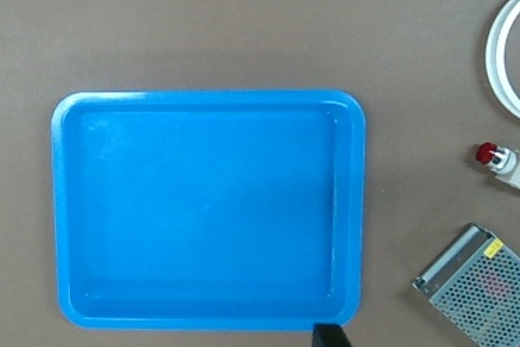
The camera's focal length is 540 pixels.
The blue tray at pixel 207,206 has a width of 33.2 centimeters.
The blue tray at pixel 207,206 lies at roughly 61.0 centimeters from the camera.
